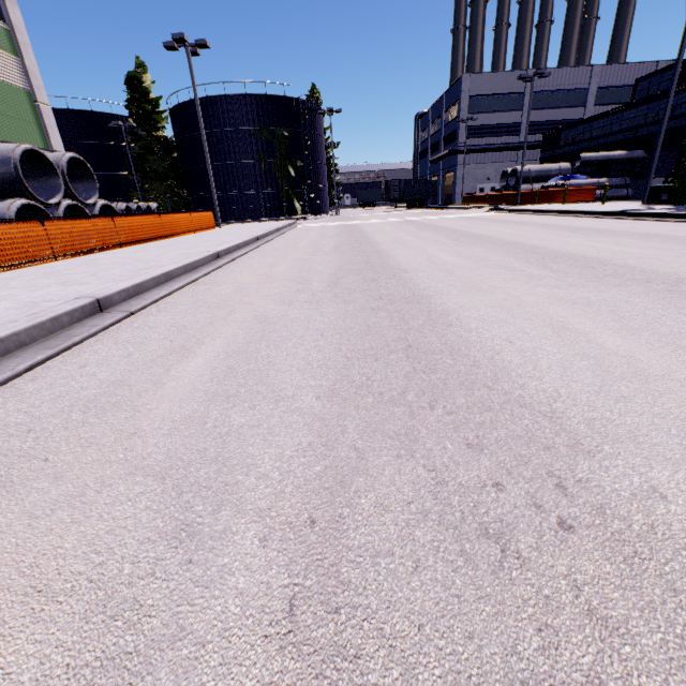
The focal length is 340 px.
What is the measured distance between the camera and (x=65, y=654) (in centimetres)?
108

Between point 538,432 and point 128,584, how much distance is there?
206 centimetres

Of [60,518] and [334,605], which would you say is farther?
[60,518]

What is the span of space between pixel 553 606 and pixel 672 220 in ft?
53.0

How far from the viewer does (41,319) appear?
3.79 metres

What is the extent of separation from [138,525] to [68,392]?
71.6 inches

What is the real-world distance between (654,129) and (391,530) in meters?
40.5

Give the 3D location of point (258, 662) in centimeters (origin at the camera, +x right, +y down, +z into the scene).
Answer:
(-25, 96, 103)

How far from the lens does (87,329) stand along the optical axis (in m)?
4.04

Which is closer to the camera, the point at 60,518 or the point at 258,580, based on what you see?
the point at 258,580

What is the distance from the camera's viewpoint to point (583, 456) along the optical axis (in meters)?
1.75

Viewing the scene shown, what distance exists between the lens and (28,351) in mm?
3477

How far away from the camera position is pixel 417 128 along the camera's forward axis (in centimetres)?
6419

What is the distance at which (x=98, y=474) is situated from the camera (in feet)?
6.03

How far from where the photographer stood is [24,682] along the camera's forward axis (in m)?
1.02

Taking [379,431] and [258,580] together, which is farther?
[379,431]

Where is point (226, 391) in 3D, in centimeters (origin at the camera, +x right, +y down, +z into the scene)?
(-88, 37, 260)

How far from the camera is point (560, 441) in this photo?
6.13 feet

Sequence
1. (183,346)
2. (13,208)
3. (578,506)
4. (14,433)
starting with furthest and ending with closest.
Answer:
(13,208) > (183,346) > (14,433) > (578,506)

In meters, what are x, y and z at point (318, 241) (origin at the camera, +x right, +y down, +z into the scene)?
(-0.91, -3.82, 12.95)

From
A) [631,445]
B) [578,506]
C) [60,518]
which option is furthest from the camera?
[631,445]

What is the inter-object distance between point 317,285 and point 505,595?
513cm

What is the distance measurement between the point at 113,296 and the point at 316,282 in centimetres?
311
